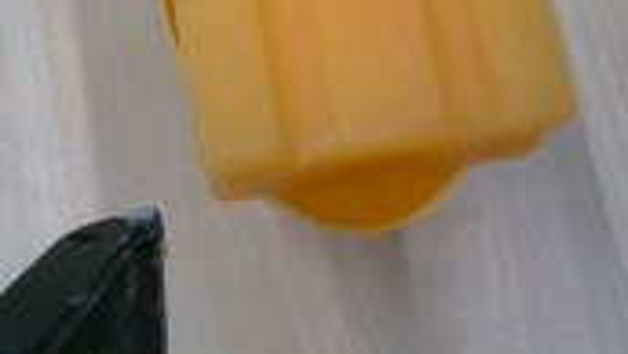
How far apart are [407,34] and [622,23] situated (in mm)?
128

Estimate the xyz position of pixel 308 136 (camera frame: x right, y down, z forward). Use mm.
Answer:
(-1, -7, 145)

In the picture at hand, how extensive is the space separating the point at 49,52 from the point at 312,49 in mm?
118

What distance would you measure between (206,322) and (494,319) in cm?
8.1

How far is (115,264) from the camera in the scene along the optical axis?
0.280 feet

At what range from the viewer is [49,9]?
24.0 centimetres

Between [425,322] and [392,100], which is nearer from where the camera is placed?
[392,100]

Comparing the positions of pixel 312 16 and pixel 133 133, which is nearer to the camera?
pixel 312 16

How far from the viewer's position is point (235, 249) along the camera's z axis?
225 mm

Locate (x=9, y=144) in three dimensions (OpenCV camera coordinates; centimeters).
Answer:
(-8.5, -0.9, 23.0)

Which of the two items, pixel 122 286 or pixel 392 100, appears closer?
pixel 122 286

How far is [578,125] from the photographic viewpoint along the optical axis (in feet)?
0.779

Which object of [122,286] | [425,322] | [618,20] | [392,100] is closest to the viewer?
[122,286]

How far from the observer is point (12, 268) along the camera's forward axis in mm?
221

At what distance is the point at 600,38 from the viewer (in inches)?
9.62

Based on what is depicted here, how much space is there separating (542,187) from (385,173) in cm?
9.3

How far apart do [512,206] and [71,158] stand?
12.8 centimetres

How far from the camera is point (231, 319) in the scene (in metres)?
0.220

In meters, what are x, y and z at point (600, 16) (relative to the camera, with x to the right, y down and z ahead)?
(0.091, -0.051, 0.246)

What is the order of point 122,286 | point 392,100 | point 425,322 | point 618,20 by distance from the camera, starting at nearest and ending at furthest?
1. point 122,286
2. point 392,100
3. point 425,322
4. point 618,20

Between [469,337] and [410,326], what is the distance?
17 millimetres

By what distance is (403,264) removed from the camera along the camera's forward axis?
0.741 ft

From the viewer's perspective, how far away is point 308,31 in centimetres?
14.8
